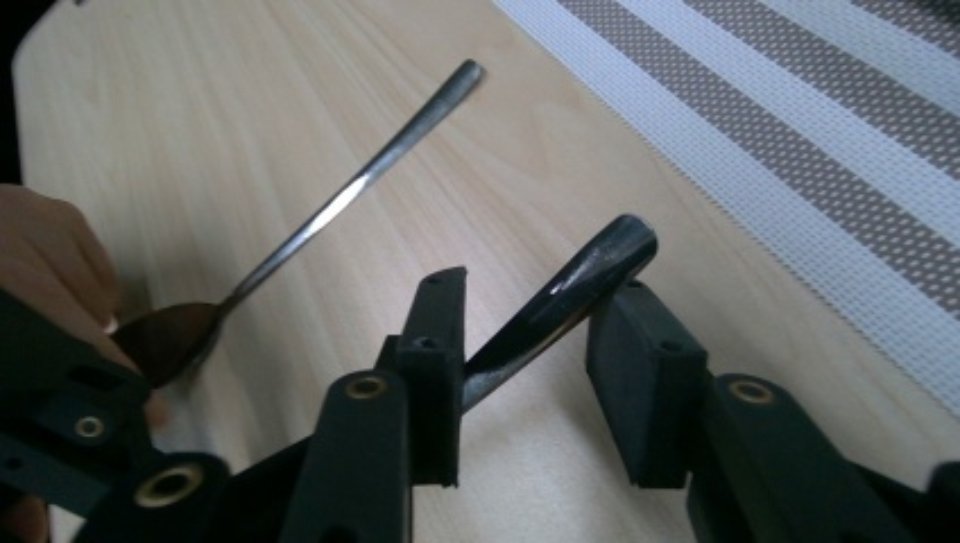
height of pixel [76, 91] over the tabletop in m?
0.000
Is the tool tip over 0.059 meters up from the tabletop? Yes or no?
no
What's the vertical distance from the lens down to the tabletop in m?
0.130
